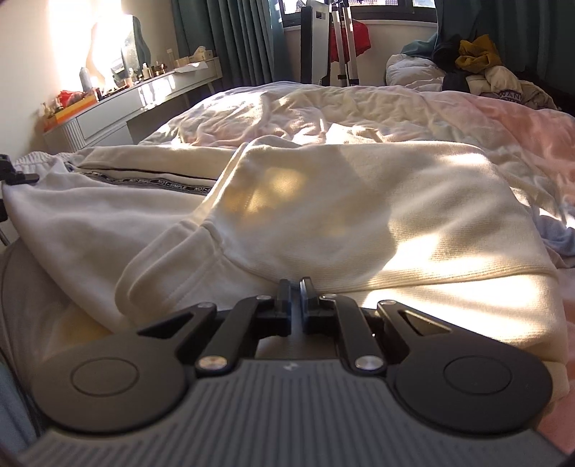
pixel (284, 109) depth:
492 millimeters
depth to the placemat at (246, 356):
placemat not visible
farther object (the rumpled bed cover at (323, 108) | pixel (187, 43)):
pixel (187, 43)
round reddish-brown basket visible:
no
